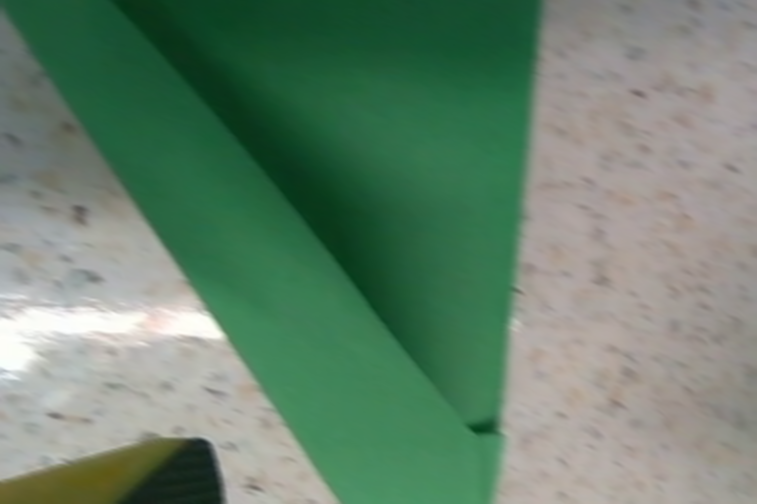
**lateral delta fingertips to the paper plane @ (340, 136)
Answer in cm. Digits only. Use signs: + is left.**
+2.9

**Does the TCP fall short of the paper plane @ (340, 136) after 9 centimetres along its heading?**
No

